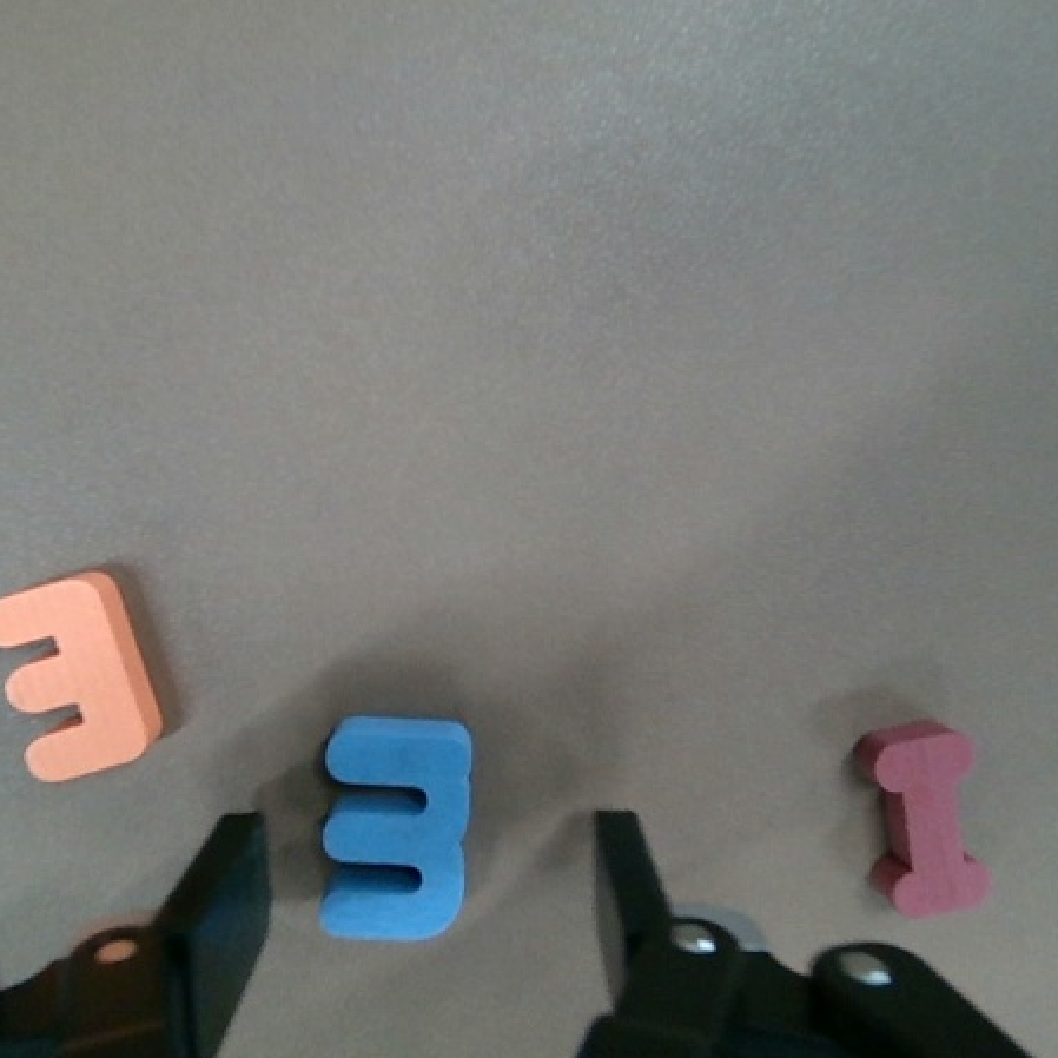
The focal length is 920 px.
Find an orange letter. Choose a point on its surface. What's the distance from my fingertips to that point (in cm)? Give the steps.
Where the fingertips would meet: at (428, 854), depth ≈ 16.4 cm
Orange letter: at (97, 672), depth ≈ 14.6 cm
Ahead = object depth - fingertip depth = 14.6 - 16.4 = -1.8 cm
Right of the fingertips ≈ -5.2 cm
Down from the fingertips ≈ -3.6 cm
Total distance = √(ahead² + right² + down²) = √((-1.8)² + (-5.2)² + (-3.6)²) = 6.6 cm
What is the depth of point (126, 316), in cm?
14.8
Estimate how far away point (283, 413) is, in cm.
15.0
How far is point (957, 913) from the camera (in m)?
0.166
